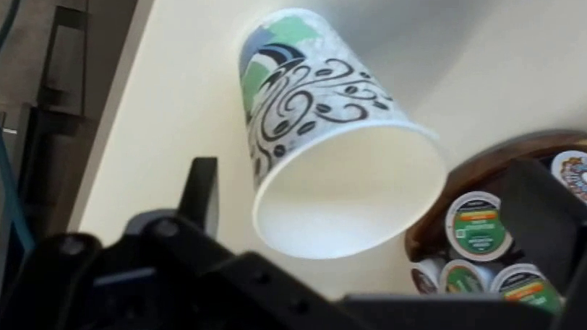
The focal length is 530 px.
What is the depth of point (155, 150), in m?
0.339
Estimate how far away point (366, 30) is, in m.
0.310
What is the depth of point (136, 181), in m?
0.354
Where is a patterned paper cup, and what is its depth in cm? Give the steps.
Pixel: (350, 169)
Edge pixels: (240, 73), (394, 235)
Span in the image = sqrt((394 - 240)**2 + (235 - 73)**2) = 224 px
Actual span ~ 11.1 cm
Depth = focal length * actual span / span in the image = 530 * 11.1 / 224 = 26.3 cm
